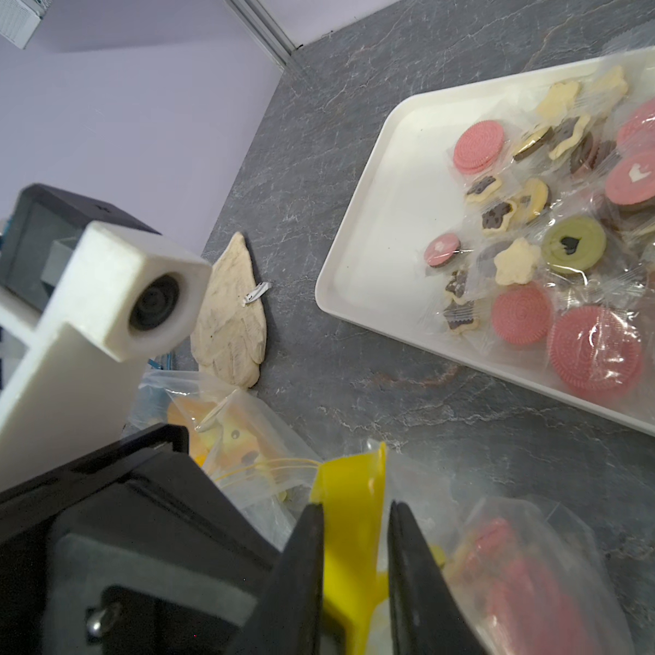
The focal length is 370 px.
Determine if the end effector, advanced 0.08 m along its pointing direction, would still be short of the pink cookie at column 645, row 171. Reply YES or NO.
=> YES
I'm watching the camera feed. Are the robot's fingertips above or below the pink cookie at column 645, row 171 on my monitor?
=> In the image, the robot's fingertips are below the pink cookie at column 645, row 171.
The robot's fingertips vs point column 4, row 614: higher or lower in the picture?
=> In the picture, the robot's fingertips appear higher than point column 4, row 614.
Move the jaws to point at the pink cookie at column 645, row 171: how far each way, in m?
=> Centering the claw on the pink cookie at column 645, row 171 means moving it 0.152 m right and 0.066 m up.
